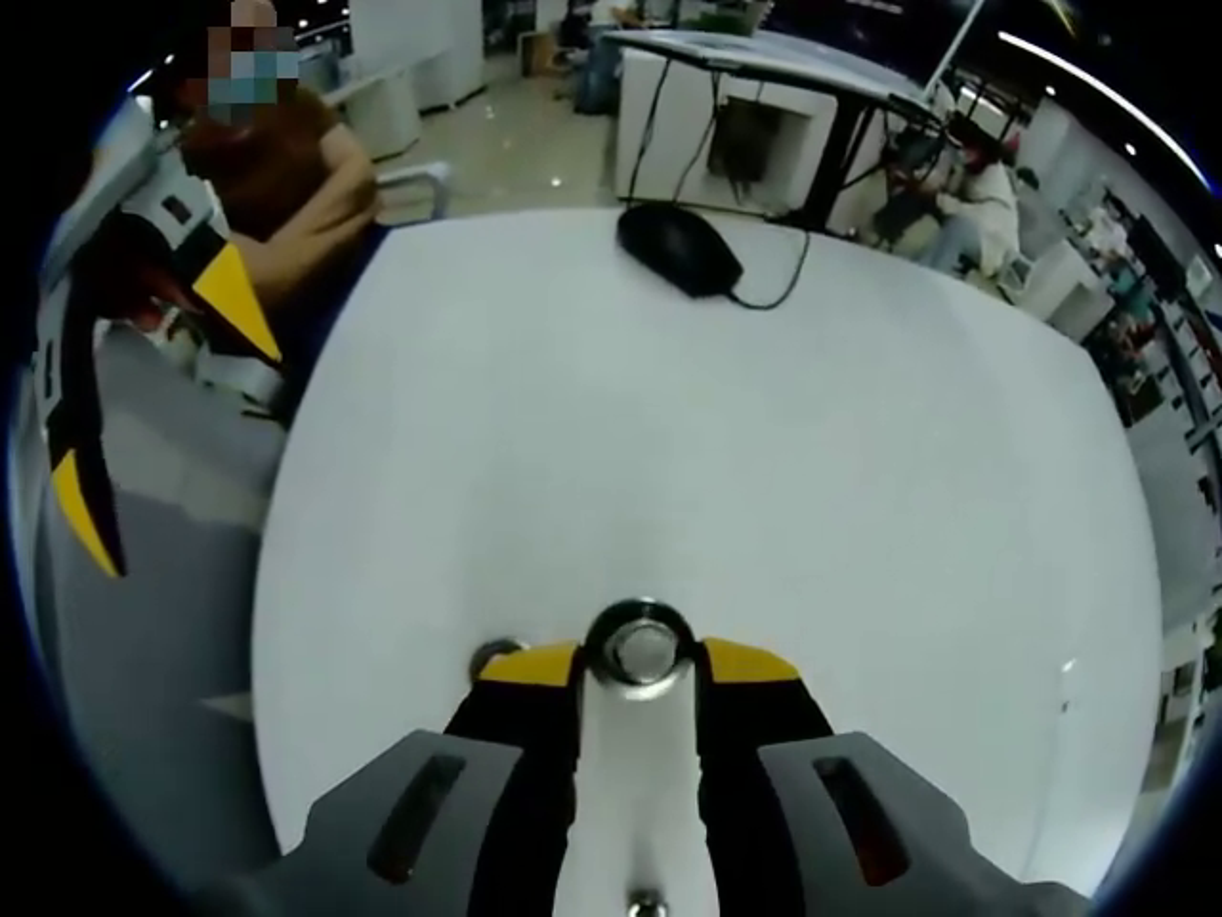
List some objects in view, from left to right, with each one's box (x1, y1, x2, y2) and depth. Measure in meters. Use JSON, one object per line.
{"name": "white desk", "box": [254, 210, 1161, 915], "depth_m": 0.213}
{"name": "gray chair", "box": [376, 160, 453, 222], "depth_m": 0.610}
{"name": "small round metal object", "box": [468, 638, 529, 684], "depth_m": 0.163}
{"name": "small round metal object", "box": [582, 598, 695, 701], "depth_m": 0.115}
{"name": "black computer mouse", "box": [617, 203, 743, 298], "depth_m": 0.256}

